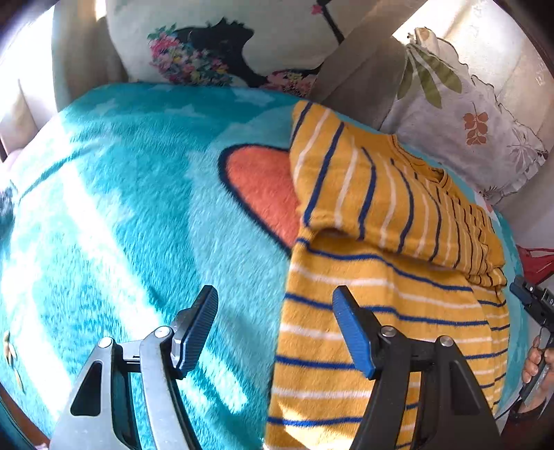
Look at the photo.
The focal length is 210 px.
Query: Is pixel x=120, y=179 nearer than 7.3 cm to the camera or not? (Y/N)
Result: N
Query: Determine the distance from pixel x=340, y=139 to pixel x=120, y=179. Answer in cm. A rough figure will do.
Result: 21 cm
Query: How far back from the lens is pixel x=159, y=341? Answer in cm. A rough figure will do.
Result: 6 cm
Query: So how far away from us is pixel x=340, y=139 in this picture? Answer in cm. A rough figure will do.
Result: 18 cm
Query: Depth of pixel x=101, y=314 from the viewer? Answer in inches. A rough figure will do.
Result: 4 in
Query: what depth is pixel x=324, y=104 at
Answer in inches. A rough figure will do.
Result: 13 in
